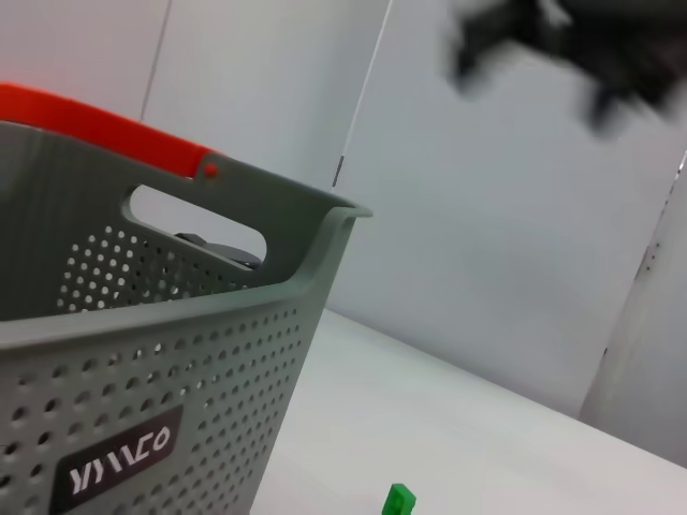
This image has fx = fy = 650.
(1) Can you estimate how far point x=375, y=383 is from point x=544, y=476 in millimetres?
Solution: 180 mm
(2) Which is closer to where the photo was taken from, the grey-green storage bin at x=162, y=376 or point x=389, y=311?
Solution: the grey-green storage bin at x=162, y=376
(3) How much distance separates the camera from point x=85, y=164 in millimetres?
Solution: 438 mm
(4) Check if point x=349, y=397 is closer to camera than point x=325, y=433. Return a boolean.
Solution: false
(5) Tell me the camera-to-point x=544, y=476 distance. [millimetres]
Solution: 570 mm
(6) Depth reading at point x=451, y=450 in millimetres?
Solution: 563 mm
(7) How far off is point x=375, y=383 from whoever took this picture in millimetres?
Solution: 663 mm
